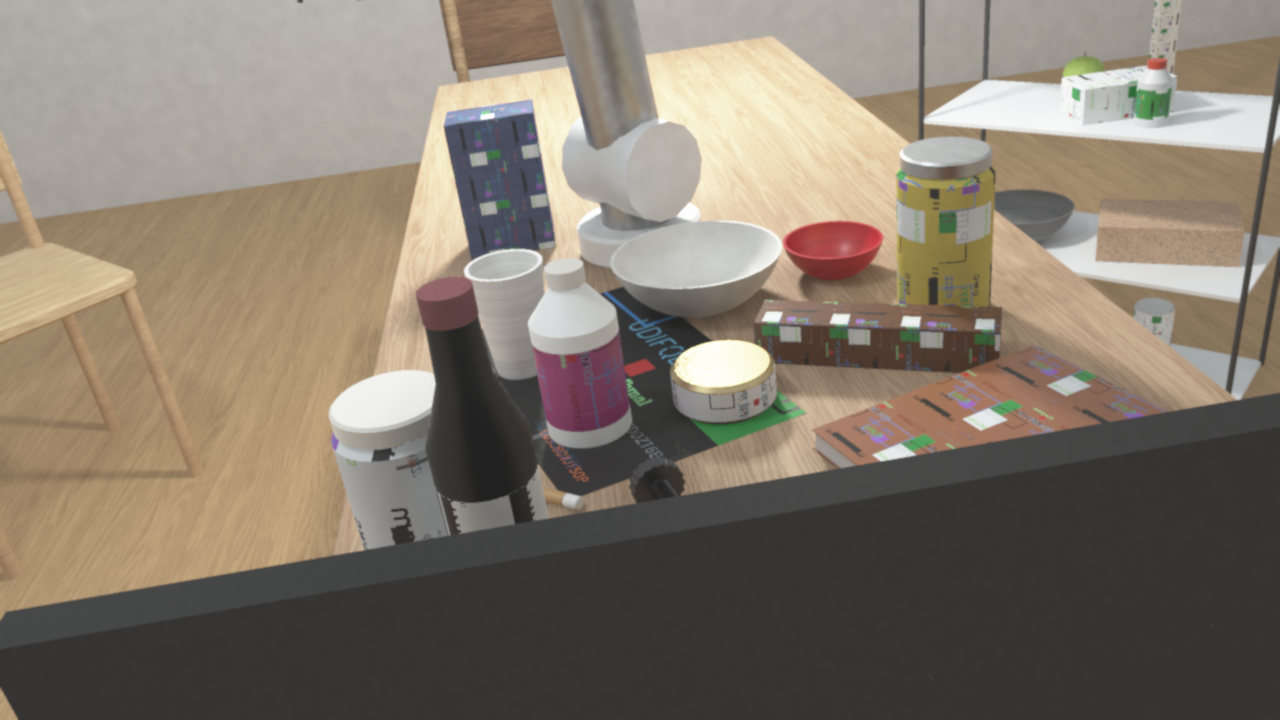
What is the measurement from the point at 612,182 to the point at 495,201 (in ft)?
0.539

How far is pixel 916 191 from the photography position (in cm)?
88.0

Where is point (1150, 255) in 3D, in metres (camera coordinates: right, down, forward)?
(0.942, -0.193, 1.930)

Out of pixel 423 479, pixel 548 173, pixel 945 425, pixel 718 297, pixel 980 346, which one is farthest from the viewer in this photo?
pixel 548 173

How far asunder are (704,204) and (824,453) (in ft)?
1.882

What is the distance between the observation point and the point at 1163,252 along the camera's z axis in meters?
1.919

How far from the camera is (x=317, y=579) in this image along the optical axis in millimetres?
355

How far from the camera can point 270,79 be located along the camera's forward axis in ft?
12.848

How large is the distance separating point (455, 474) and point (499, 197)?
66.3 cm

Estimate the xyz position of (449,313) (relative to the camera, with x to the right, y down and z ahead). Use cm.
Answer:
(-9.8, -2.4, 53.8)

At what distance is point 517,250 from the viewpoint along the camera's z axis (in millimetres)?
940

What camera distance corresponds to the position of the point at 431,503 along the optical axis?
0.632 meters

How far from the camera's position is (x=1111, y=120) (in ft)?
6.101

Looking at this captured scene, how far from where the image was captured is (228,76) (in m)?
3.897

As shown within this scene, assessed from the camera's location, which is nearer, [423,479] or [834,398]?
[423,479]

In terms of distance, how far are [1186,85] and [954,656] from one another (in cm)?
401.4

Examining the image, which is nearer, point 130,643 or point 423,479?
point 130,643
